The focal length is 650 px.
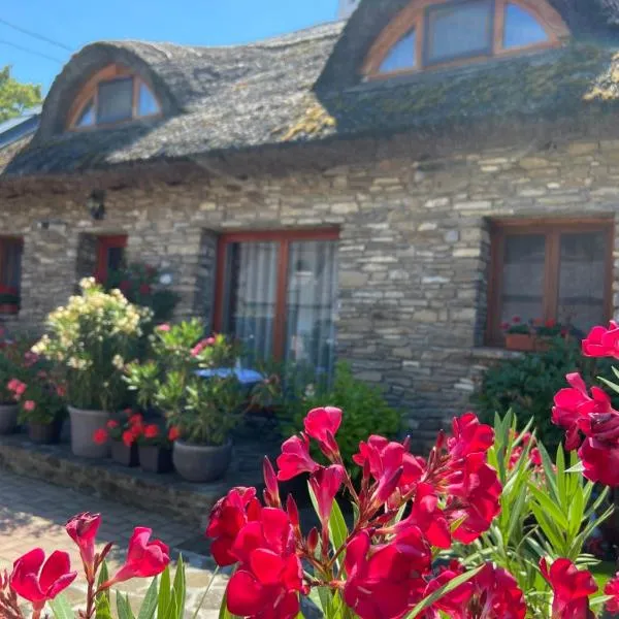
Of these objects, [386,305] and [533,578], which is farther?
[386,305]

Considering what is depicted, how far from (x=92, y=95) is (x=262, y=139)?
12.8 feet

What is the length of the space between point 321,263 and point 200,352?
2000mm

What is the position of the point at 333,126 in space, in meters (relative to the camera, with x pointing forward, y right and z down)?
(5.58, 0.21, -1.57)

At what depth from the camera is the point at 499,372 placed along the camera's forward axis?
4789 millimetres

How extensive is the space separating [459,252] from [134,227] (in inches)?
152

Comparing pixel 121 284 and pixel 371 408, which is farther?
pixel 121 284

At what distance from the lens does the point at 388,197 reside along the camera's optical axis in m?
5.93

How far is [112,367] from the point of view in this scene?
5.62 metres

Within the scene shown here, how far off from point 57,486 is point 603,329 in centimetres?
533

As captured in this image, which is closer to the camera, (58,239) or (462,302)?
(462,302)

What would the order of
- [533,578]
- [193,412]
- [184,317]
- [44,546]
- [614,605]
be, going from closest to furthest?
[614,605], [533,578], [44,546], [193,412], [184,317]

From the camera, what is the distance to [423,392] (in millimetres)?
5629

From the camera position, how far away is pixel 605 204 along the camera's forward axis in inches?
196

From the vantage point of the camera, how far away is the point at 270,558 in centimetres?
74

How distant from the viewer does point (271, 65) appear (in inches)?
333

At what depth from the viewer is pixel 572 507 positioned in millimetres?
1855

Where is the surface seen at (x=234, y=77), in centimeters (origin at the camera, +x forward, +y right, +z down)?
(841, -96, -298)

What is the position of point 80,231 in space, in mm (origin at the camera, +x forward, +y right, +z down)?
(7949, -2783, -948)

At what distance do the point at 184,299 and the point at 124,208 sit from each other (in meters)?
1.45

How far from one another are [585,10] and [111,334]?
4.94 m

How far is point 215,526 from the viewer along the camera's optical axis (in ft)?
2.83

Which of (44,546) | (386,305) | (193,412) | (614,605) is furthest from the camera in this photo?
(386,305)
